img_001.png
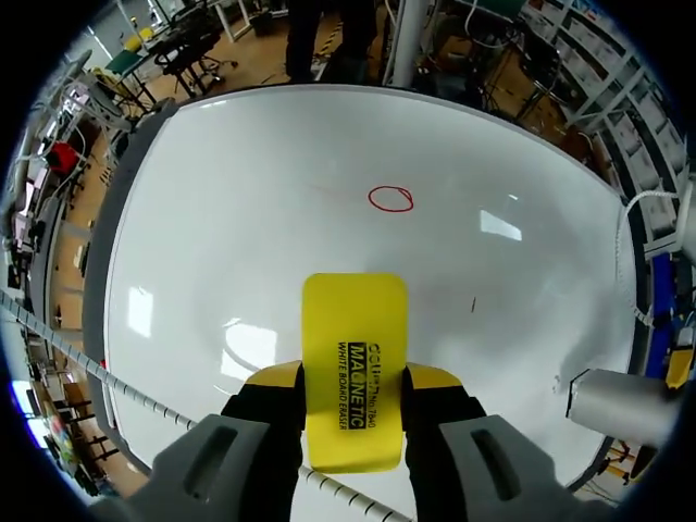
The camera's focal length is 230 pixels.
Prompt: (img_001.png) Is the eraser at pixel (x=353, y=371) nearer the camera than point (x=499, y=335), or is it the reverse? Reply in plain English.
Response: The nearer to the camera, of the eraser at pixel (x=353, y=371) and point (x=499, y=335), is the eraser at pixel (x=353, y=371).

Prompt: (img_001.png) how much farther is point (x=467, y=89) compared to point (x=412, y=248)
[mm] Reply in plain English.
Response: Along the optical axis, point (x=467, y=89) lies beyond point (x=412, y=248) by 523 millimetres.

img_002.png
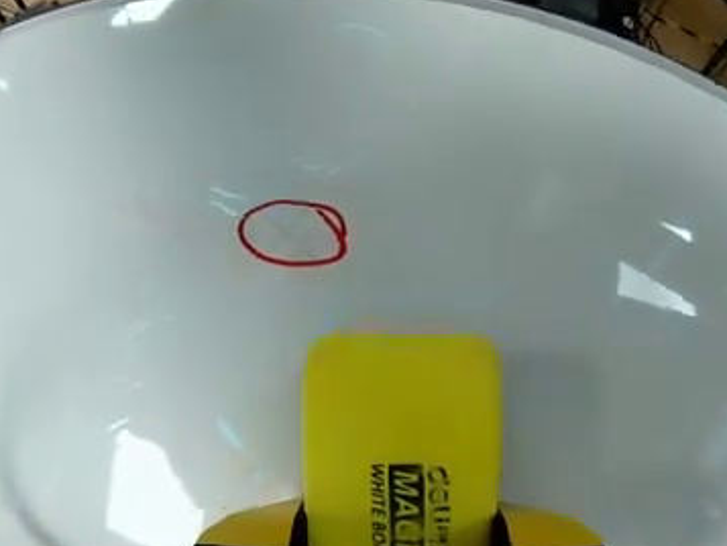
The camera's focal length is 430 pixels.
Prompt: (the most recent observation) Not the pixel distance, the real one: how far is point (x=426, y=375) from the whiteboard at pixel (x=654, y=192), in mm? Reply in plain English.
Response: A straight line from point (x=426, y=375) to the whiteboard at pixel (x=654, y=192) would be 132 millimetres long.

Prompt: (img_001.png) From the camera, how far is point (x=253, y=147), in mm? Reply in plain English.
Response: Relative to the camera, point (x=253, y=147) sits at a depth of 203 millimetres.

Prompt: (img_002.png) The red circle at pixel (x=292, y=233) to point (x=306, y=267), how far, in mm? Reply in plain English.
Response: Straight-line distance, the red circle at pixel (x=292, y=233) to point (x=306, y=267): 14 millimetres.

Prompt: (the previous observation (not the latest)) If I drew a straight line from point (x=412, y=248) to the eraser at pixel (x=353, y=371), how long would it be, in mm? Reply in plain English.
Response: The eraser at pixel (x=353, y=371) lies at a distance from point (x=412, y=248) of about 120 millimetres.

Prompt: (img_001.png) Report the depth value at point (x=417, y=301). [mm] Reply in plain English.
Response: Seen from the camera, point (x=417, y=301) lies at a depth of 175 millimetres.

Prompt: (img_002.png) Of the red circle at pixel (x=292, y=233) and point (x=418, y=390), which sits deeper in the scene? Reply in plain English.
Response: Of the red circle at pixel (x=292, y=233) and point (x=418, y=390), the one sitting further away is the red circle at pixel (x=292, y=233).

